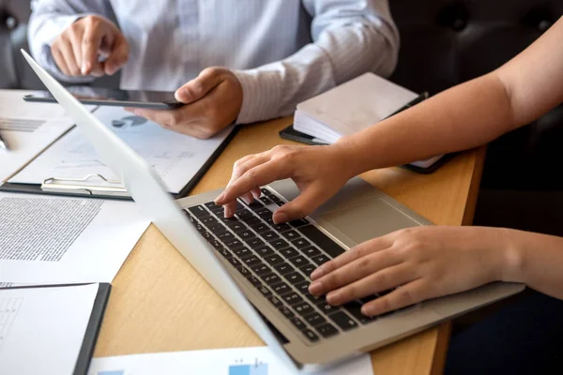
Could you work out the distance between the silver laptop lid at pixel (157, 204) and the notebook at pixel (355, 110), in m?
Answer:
0.379
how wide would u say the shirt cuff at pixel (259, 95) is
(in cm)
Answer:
6.3
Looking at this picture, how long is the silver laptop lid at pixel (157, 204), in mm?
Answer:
340
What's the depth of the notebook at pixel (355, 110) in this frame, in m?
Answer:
1.078
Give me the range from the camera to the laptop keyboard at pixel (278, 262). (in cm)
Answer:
81.9
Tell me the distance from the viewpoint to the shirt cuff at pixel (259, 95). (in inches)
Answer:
44.0
